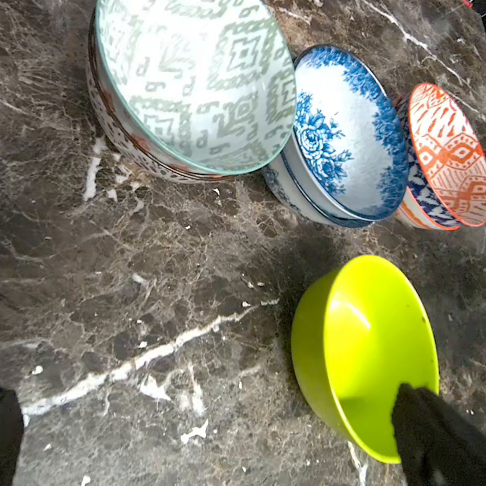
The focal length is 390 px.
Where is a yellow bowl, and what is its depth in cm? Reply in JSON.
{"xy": [361, 338], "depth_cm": 28.6}
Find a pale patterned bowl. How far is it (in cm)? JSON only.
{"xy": [191, 43], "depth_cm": 24.1}
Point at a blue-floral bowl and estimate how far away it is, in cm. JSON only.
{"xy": [353, 141], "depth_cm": 30.6}
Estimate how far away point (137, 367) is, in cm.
21.0
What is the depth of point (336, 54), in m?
0.272
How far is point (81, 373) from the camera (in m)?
0.194
